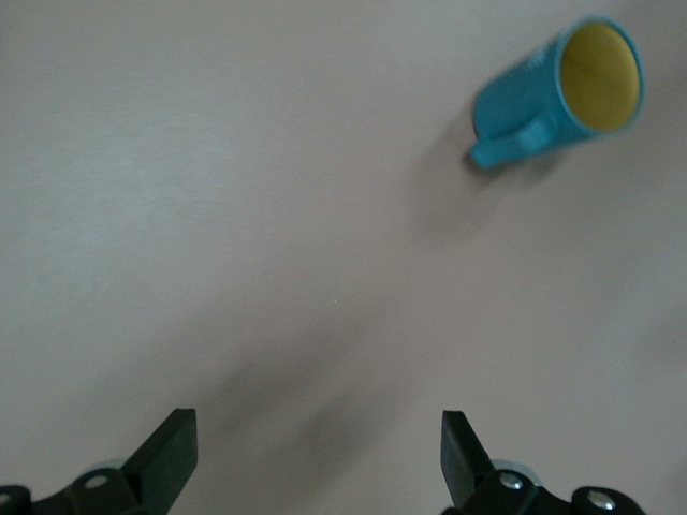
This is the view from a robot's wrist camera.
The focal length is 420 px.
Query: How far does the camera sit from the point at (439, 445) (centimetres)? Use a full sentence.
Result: Along the camera's viewing axis, the point at (439, 445) is 34.5 cm out.
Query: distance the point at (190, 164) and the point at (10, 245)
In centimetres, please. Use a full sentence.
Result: Measured in 3D, the distance from the point at (190, 164) to the point at (10, 245) is 11.5 cm.
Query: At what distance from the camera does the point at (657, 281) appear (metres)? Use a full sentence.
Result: The point at (657, 281) sits 0.432 m from the camera.
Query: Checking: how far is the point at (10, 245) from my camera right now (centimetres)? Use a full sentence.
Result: In this image, the depth of the point at (10, 245) is roughly 24.6 cm.
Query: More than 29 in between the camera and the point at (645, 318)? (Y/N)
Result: N
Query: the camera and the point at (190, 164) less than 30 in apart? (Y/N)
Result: Y
